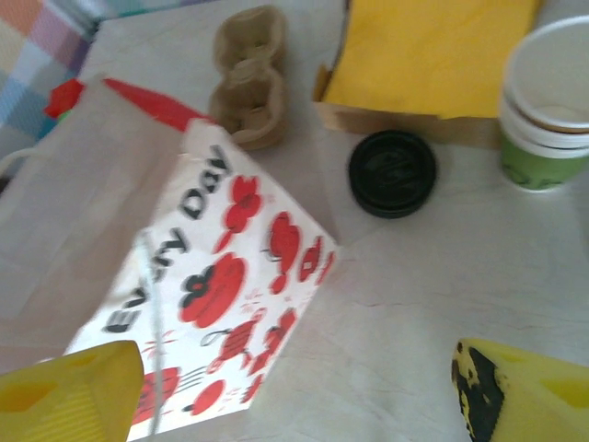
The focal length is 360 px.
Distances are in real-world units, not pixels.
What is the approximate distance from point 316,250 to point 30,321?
242 mm

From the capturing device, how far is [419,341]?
353 mm

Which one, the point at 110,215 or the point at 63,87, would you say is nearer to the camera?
the point at 110,215

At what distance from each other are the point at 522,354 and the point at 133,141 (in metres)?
0.257

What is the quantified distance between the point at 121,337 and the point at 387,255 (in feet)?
0.919

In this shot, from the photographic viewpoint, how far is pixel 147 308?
196 mm

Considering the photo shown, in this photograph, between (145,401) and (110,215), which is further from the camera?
(110,215)

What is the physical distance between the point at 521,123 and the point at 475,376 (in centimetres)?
23.9

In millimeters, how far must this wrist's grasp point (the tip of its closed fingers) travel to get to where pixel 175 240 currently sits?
122

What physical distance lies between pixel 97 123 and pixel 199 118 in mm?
99

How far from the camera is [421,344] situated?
1.153 ft

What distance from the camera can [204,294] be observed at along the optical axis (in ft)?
0.763

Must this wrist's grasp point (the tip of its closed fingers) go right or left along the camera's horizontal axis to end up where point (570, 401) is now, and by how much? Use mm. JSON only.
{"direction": "right", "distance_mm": 50}

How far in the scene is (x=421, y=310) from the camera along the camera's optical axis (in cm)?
36.1

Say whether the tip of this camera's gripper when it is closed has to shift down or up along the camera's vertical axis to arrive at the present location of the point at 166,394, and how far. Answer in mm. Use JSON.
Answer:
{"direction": "down", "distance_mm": 85}

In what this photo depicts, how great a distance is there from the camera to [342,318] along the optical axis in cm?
38.8

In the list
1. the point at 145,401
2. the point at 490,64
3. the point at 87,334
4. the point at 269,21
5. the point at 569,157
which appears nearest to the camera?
the point at 87,334

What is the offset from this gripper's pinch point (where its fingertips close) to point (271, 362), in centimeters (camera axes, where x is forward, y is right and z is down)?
(29.8, -2.2, 11.7)

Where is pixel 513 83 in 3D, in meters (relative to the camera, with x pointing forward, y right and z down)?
(0.253, 0.158, -0.098)

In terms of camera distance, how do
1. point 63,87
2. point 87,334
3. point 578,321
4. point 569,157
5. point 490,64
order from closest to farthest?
point 87,334
point 569,157
point 578,321
point 490,64
point 63,87

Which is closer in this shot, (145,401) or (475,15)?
(145,401)

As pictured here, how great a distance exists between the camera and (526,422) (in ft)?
0.213

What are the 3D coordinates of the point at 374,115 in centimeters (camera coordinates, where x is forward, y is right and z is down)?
(39.5, 9.2, -11.7)

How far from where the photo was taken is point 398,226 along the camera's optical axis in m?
0.396

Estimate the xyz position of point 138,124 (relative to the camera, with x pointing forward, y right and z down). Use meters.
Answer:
(0.252, -0.106, -0.068)

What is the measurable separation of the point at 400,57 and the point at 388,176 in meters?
0.148

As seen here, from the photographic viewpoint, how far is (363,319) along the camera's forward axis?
38.0cm
